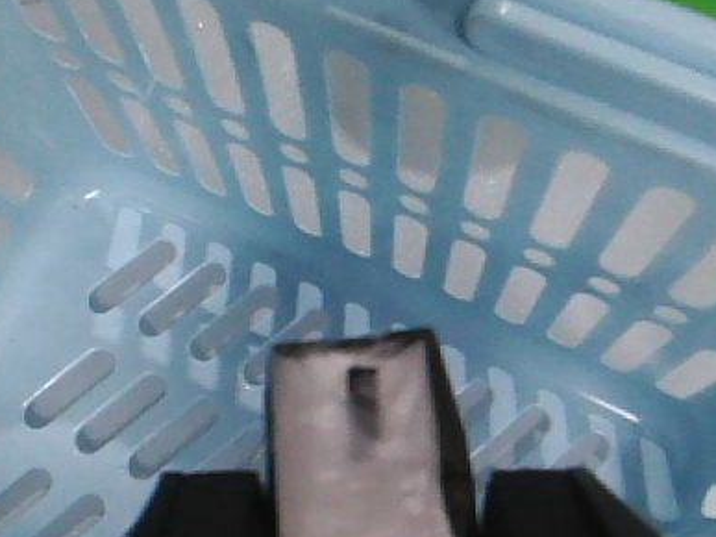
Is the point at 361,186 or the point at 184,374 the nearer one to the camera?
the point at 361,186

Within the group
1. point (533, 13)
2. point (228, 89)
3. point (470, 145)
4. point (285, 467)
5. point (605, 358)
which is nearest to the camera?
point (285, 467)

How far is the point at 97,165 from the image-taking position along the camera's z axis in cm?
35.0

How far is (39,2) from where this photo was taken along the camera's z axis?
0.25 m

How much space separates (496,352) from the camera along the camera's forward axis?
1.080 feet

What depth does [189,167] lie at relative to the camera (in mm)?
319

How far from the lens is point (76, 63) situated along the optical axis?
0.28 m

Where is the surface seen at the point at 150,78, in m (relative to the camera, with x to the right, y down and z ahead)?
(-0.059, -0.054, 0.262)

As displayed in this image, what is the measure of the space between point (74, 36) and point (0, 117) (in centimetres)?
5.0

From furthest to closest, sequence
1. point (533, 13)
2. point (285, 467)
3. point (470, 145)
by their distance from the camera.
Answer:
point (470, 145) > point (533, 13) > point (285, 467)

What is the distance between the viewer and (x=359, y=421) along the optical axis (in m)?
0.11

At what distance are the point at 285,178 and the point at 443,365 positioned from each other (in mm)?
178

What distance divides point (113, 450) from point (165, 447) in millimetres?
19

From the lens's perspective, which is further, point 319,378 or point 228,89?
point 228,89

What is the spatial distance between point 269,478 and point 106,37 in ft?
0.57

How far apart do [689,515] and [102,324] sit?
0.716 ft

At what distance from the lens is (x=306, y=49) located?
0.20 metres

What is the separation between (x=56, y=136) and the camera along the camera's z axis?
1.042ft

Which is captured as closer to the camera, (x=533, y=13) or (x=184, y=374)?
(x=533, y=13)

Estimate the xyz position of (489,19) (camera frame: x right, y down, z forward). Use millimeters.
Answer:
(25, -47, 174)

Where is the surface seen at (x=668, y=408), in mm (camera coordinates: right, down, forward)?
(106, 48, 311)

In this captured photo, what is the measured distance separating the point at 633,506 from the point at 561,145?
0.17 metres

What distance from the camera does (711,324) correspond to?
24.2 cm
